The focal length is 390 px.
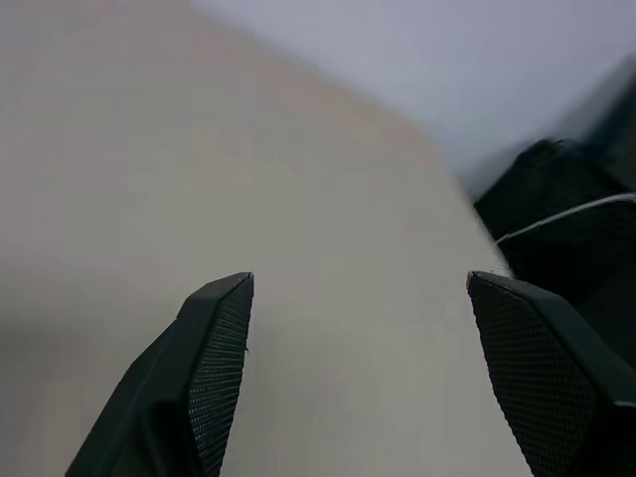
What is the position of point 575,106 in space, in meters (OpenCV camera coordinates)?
(0.567, -0.290, 0.835)

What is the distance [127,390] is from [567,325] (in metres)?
0.076

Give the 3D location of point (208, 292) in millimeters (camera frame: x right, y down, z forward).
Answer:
(-22, 11, 81)

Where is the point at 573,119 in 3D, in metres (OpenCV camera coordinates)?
(0.570, -0.265, 0.846)

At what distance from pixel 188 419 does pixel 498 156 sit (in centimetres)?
92.2

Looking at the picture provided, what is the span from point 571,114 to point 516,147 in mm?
139

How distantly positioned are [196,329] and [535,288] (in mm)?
69

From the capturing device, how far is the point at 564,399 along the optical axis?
2.53 inches

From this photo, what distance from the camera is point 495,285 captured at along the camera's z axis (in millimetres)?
89

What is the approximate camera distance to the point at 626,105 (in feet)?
2.701

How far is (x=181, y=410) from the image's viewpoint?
0.059m

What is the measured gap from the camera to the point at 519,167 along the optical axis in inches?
33.02

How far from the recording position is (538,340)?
0.072 m

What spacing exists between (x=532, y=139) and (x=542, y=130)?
2.8 centimetres

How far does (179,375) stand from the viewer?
0.062m

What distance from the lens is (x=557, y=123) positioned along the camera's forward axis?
2.774 feet

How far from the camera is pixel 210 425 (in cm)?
6.8
